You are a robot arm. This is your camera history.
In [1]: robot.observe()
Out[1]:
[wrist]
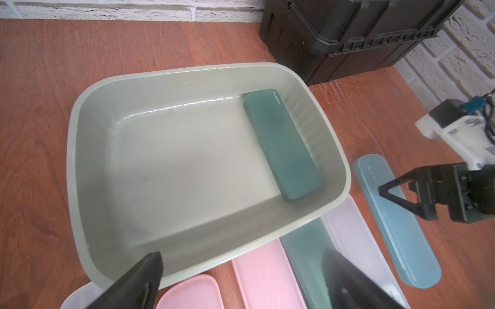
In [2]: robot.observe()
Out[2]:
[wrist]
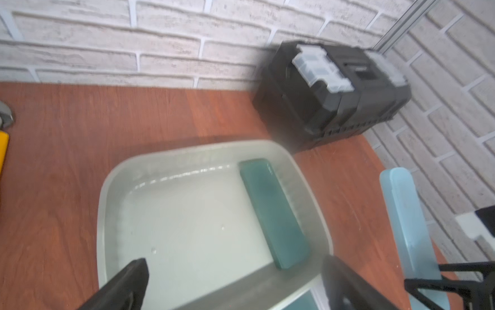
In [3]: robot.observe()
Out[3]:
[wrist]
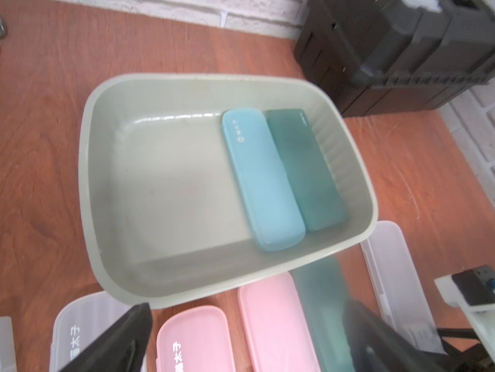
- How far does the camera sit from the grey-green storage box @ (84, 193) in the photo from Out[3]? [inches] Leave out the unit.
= 7.8
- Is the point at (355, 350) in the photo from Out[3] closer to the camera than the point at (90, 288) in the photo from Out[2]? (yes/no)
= yes
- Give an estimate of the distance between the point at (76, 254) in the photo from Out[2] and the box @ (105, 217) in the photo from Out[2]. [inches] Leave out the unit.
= 3.1
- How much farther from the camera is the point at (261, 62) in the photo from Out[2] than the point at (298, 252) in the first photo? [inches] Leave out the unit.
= 11.4
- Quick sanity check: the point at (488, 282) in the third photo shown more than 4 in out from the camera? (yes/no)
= yes
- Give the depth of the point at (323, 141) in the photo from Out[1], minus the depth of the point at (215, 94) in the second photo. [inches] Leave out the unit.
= -8.4
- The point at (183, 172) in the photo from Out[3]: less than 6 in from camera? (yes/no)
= no
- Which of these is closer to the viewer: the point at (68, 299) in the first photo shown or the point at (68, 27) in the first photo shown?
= point at (68, 299) in the first photo shown
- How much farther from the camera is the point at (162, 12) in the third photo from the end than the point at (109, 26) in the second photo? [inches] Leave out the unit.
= 2.1
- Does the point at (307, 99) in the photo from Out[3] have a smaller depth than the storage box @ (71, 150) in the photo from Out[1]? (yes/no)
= no
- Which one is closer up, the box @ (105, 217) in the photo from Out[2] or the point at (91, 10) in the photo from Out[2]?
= box @ (105, 217) in the photo from Out[2]
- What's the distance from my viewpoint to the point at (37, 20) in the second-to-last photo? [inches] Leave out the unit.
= 11.4
